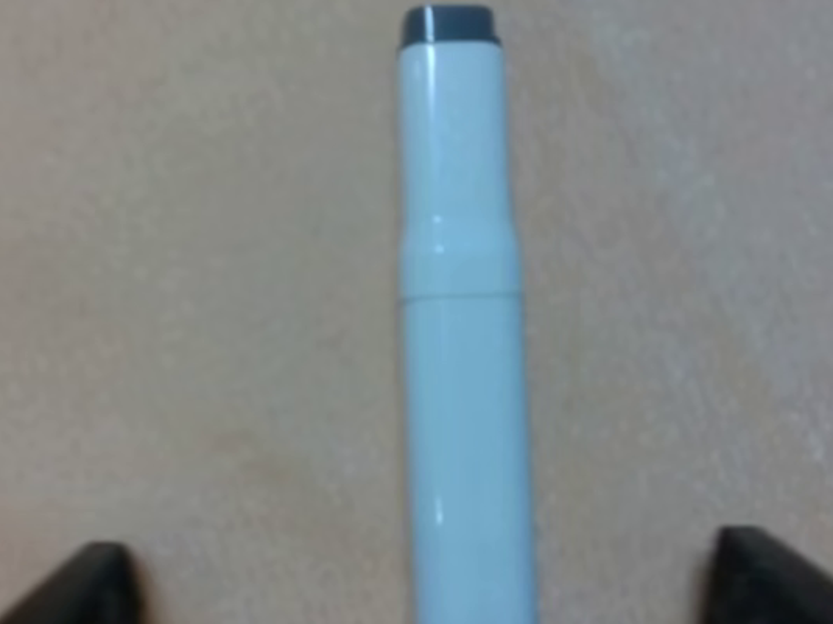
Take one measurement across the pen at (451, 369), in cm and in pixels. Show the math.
True size ~ 1.5 cm
Edge pixels: (403, 372), (523, 366)
Size in the image = sqrt((523 - 403)**2 + (372 - 366)**2) = 120 px
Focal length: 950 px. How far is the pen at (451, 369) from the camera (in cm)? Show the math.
Distance = focal length * true size / size in the image = 950 * 1.5 / 120 = 11.9 cm
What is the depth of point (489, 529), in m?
0.116
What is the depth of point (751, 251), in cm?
12.5
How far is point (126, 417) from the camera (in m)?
0.118
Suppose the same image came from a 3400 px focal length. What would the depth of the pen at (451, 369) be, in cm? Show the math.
Distance = focal length * true size / size in the image = 3400 * 1.5 / 120 = 42.5 cm
